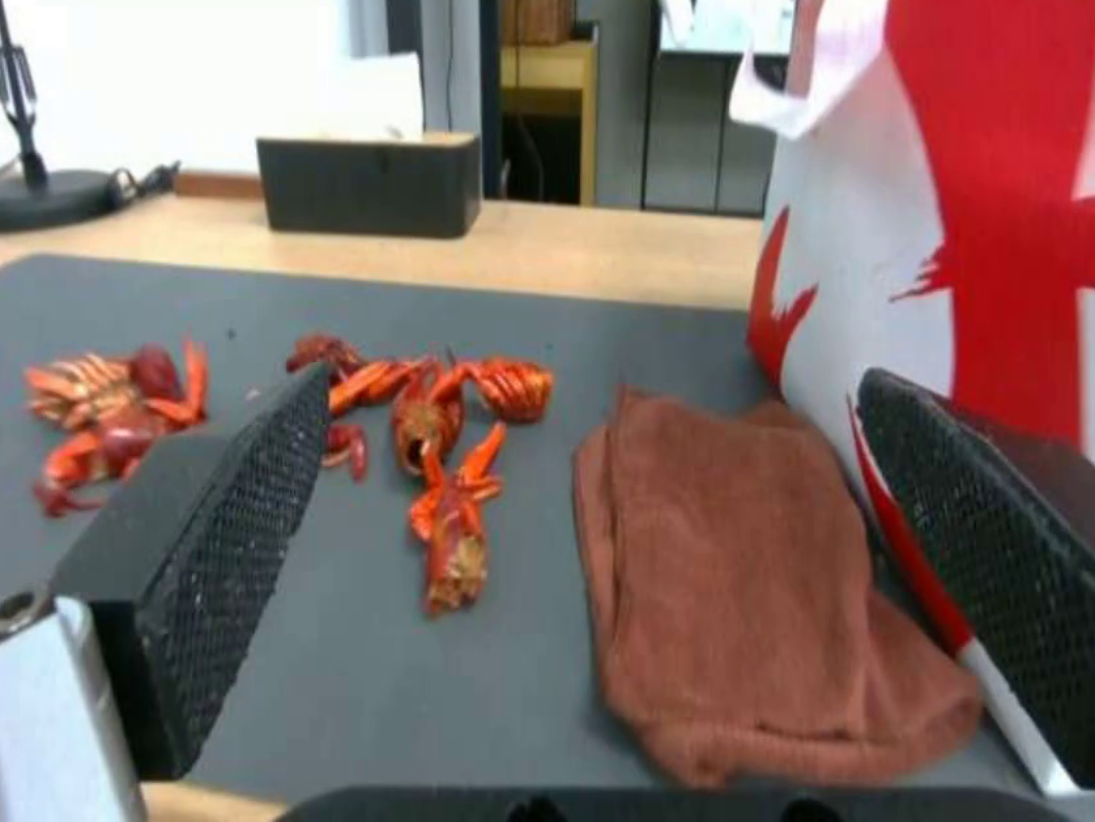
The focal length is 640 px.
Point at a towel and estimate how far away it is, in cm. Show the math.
Position in the image: (733, 561)
Edge pixels: (600, 686), (863, 523)
Span in pixels = sqrt((863 - 600)^2 + (686 - 523)^2) = 309 px
Real span: about 13.0 cm
Distance = focal length * real span / span in pixels = 640 * 13.0 / 309 = 26.9 cm
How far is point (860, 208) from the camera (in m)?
0.295
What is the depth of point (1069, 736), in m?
0.076
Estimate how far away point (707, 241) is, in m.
0.738
